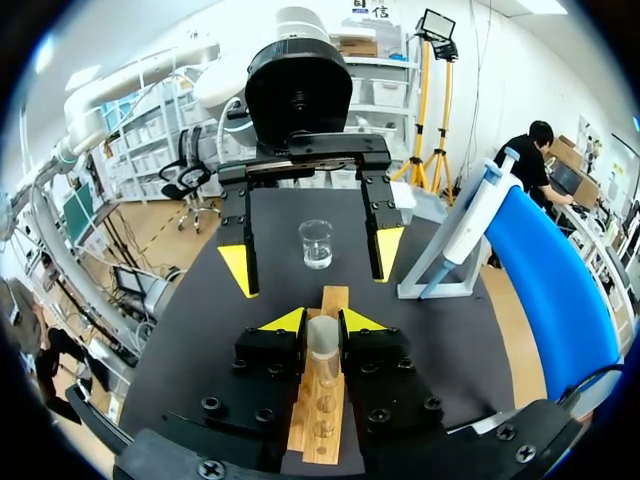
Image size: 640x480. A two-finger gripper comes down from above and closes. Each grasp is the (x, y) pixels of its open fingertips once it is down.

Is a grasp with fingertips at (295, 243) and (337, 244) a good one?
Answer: Yes

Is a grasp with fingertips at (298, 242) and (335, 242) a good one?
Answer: Yes

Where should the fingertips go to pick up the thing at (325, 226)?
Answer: [[296, 244], [337, 240]]

